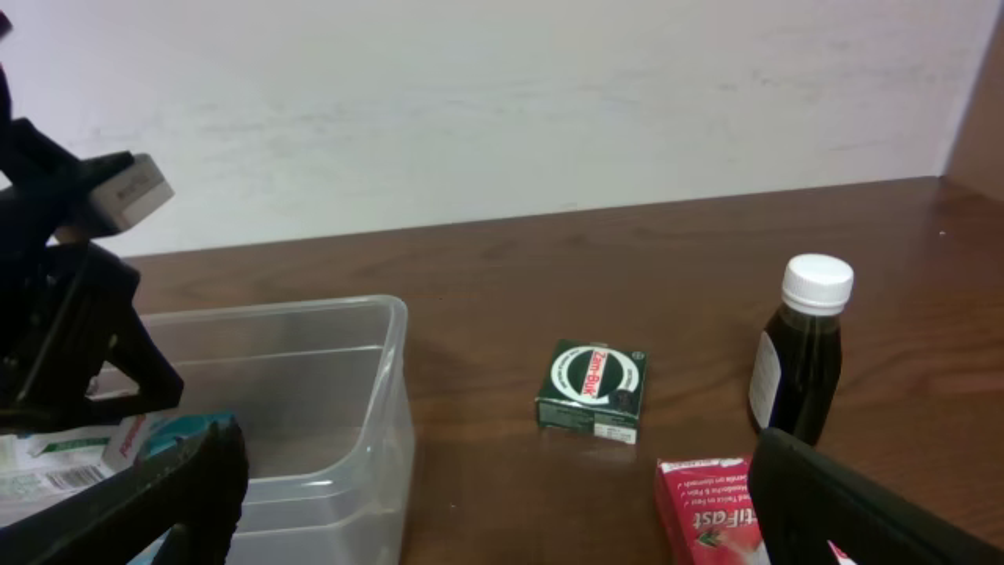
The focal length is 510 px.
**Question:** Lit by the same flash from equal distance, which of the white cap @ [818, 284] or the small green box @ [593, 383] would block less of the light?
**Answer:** the white cap

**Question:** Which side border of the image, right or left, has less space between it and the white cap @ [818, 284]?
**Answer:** right

